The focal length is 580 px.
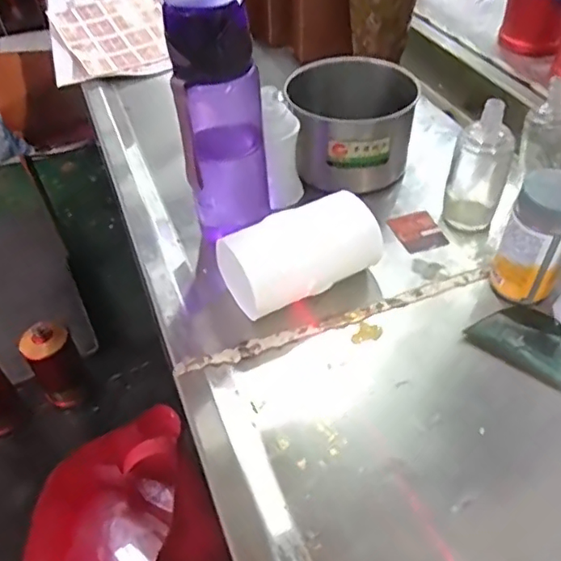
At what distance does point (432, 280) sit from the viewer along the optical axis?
528mm

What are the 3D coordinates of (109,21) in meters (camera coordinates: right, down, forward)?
(-0.268, -0.406, 0.908)

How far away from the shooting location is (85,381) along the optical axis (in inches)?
46.58

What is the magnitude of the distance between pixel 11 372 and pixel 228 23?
1.026 meters

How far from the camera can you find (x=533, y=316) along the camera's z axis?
1.557 ft

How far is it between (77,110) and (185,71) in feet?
2.893

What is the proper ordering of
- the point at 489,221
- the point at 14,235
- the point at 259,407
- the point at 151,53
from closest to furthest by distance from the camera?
1. the point at 259,407
2. the point at 489,221
3. the point at 151,53
4. the point at 14,235

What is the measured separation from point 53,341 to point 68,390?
152 mm

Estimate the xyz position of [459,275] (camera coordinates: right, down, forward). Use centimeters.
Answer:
(16.3, -0.5, 52.7)

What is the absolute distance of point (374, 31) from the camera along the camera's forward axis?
755 millimetres

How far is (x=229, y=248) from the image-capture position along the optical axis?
1.582 feet

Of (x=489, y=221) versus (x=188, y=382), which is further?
(x=489, y=221)

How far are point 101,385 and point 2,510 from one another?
0.908ft

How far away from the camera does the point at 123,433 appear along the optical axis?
0.760m

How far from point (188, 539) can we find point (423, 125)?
55.8 centimetres

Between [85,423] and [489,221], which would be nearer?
[489,221]

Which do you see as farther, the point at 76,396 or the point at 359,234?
the point at 76,396

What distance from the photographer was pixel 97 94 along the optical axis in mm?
817

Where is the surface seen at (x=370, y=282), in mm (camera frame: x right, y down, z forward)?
(82, 2, 529)

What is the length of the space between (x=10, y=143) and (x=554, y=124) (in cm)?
100.1

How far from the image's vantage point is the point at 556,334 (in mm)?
465

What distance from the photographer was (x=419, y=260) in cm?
54.9

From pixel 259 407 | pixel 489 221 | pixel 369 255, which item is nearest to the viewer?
pixel 259 407
